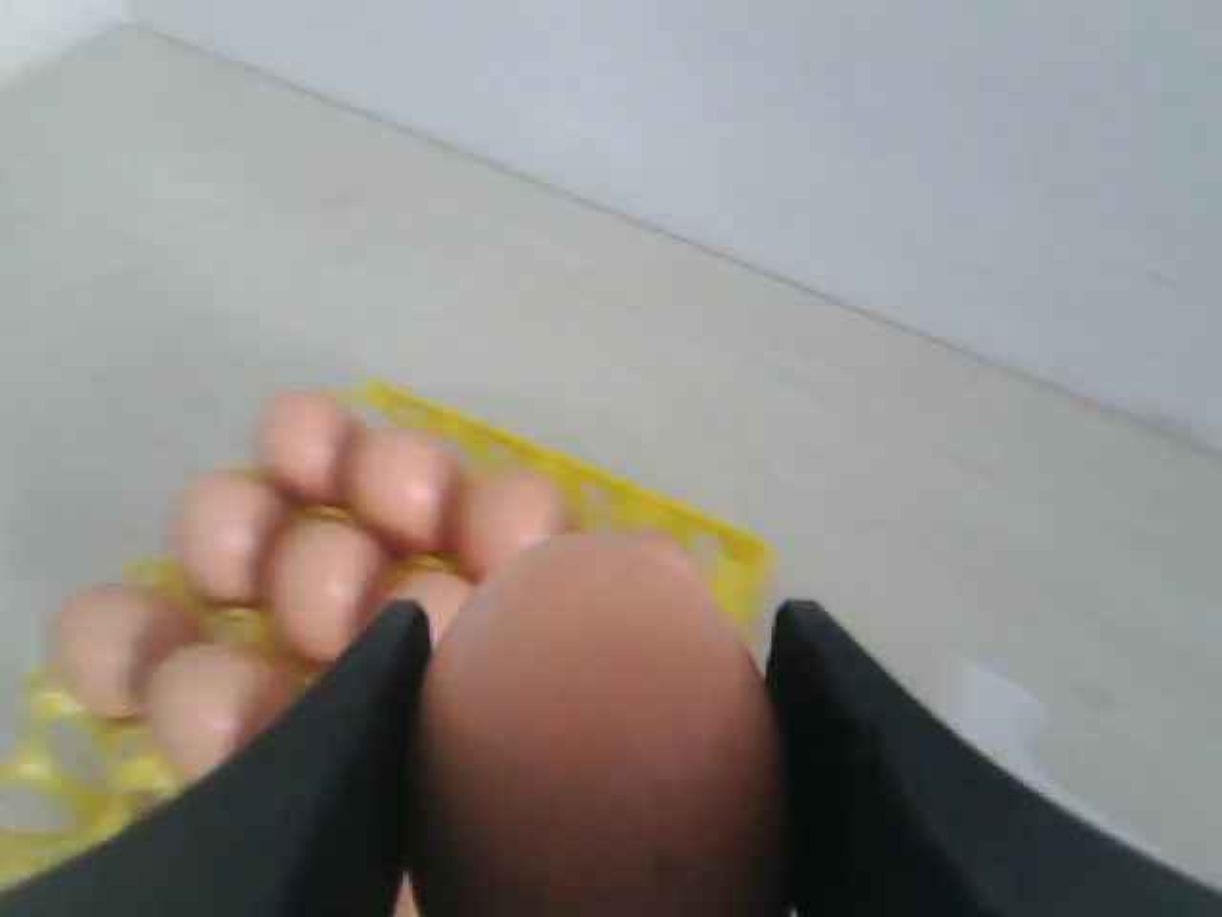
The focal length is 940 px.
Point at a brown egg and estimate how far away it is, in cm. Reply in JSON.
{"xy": [600, 768], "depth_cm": 8.7}
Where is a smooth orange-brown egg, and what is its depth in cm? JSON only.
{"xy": [308, 430], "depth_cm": 35.8}
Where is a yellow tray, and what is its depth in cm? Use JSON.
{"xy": [736, 562], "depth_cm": 38.1}
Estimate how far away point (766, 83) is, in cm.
40.7
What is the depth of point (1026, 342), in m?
0.407
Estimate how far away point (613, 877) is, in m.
0.085
